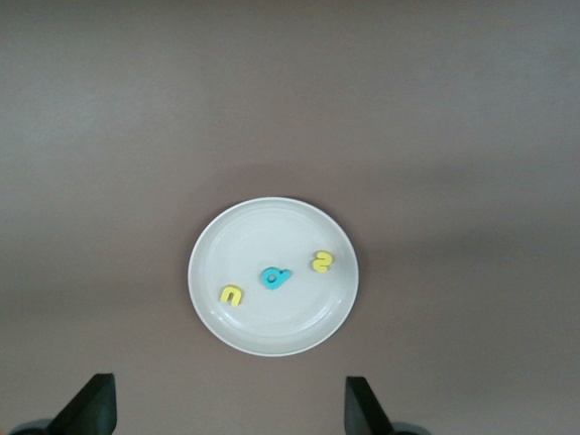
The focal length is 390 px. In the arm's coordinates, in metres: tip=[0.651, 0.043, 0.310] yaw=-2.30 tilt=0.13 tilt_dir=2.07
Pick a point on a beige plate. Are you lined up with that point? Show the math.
Beige plate: at (237, 231)
Where the gripper would land: (259, 230)
Offset right in the image ≈ -0.025 m
Offset up in the image ≈ -0.001 m
Image right, in the arm's axes = (cos(yaw), sin(yaw)) = (cos(-2.30), sin(-2.30)) = (-0.666, -0.746)
Image up, in the arm's axes = (-sin(yaw), cos(yaw)) = (0.746, -0.666)
Move = offset right * image right + offset up * image up = -0.025 * (-0.666, -0.746) + (-0.001) * (0.746, -0.666) = (0.016, 0.019) m
Target = tip + move = (0.651, 0.043) + (0.016, 0.019) = (0.667, 0.062) m
Length of the move = sqrt(0.016^2 + 0.019^2) = 0.025 m
Lined up (within 0.02 m)? 0.025 >= 0.02, so no
